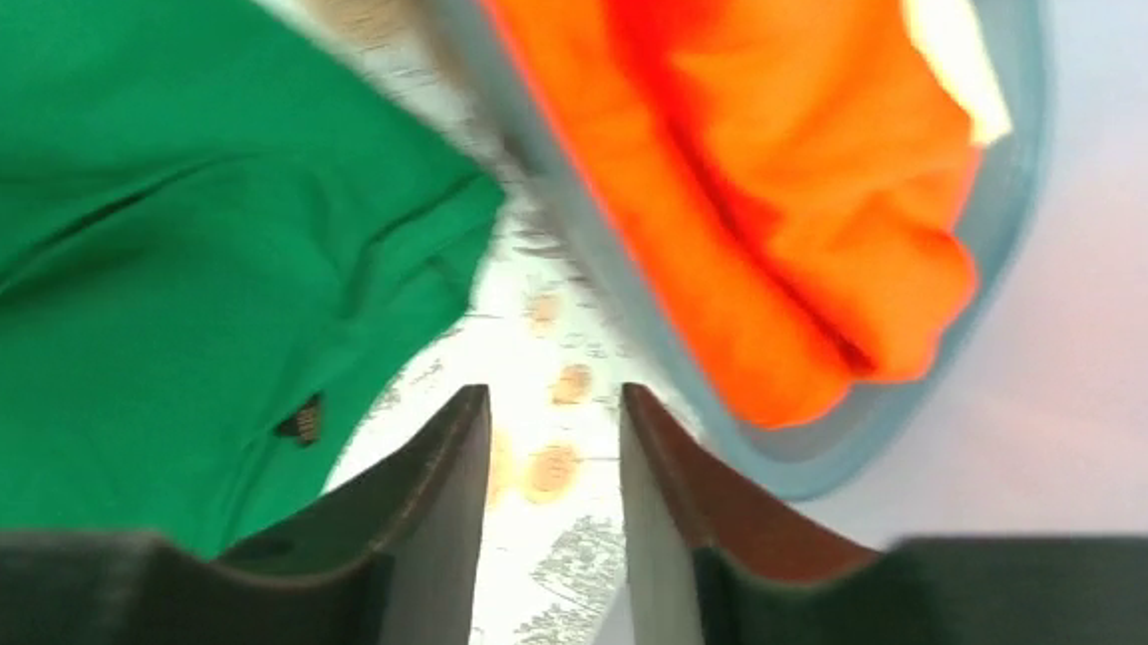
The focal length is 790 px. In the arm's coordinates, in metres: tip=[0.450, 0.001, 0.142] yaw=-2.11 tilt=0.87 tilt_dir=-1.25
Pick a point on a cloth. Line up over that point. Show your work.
Cloth: at (190, 233)
Where the gripper would land: (320, 285)
Offset right in the image ~ -0.035 m
Offset up in the image ~ 0.019 m
Image right, in the arm's axes = (cos(yaw), sin(yaw)) = (cos(-2.11), sin(-2.11)) = (-0.513, -0.858)
Image up, in the arm's axes = (-sin(yaw), cos(yaw)) = (0.858, -0.513)
Move = offset right * image right + offset up * image up = -0.035 * (-0.513, -0.858) + 0.019 * (0.858, -0.513) = (0.034, 0.020) m
New position = tip + move = (0.450, 0.001) + (0.034, 0.020) = (0.484, 0.021) m
Distance to move = sqrt(0.034**2 + 0.020**2) = 0.039 m
Lined up to begin with (within 0.02 m)? 0.039 >= 0.02, so no
